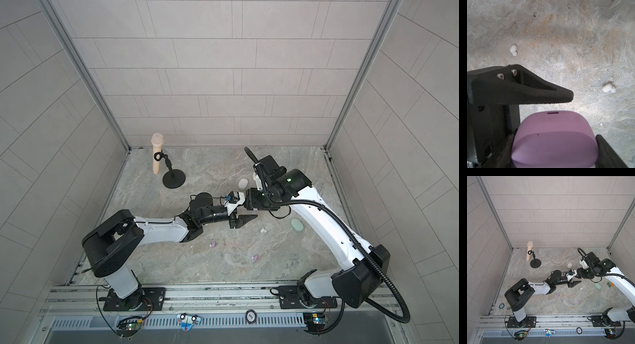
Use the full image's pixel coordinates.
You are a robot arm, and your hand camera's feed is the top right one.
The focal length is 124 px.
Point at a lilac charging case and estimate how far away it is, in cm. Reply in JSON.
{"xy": [554, 135], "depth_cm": 7.7}
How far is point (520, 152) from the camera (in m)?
0.08
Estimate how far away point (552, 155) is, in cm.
7.9
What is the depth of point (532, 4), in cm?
31.2
